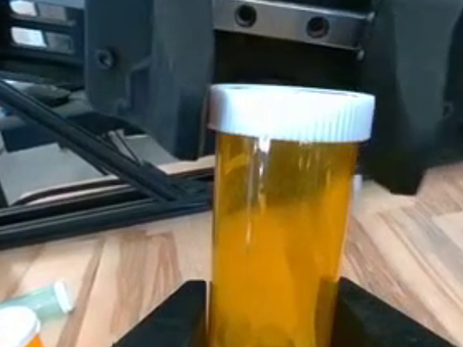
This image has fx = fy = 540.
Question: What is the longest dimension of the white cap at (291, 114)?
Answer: Roughly 2.6 cm.

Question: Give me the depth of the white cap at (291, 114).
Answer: Roughly 8.2 cm.

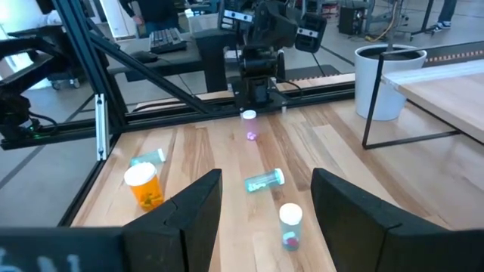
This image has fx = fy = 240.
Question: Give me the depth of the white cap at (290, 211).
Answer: Roughly 29.0 cm.

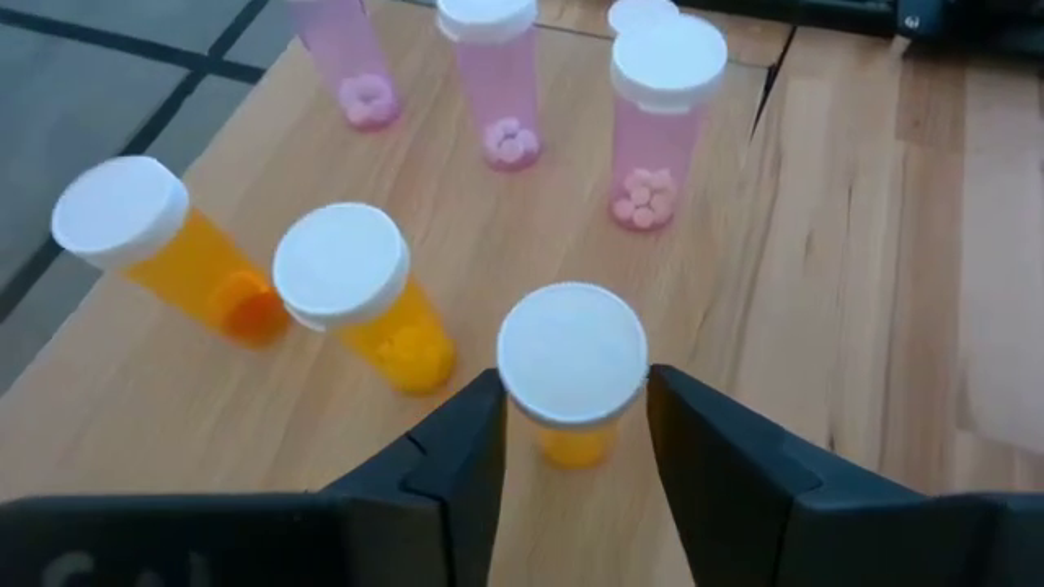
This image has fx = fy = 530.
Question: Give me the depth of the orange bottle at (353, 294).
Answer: Roughly 10.1 cm.

